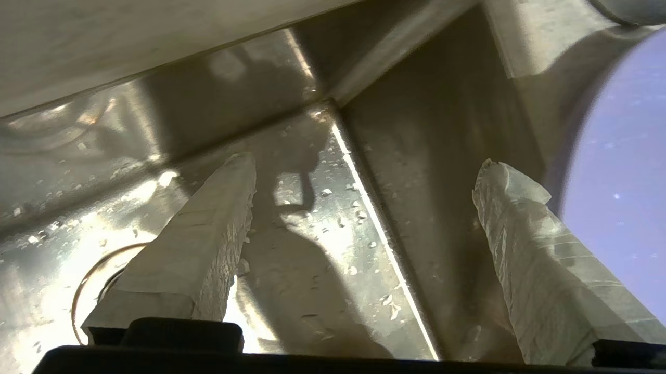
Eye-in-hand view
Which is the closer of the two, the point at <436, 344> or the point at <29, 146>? point at <29, 146>
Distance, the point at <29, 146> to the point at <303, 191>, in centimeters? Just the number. 22.5
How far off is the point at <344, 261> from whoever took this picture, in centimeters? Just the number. 35.5
